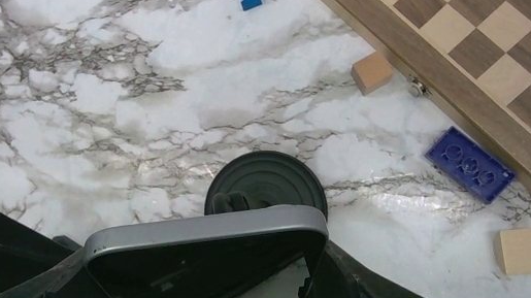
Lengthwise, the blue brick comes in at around 63 millimetres.
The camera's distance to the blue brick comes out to 334 millimetres.
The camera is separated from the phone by 126 millimetres.
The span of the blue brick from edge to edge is 34 millimetres.
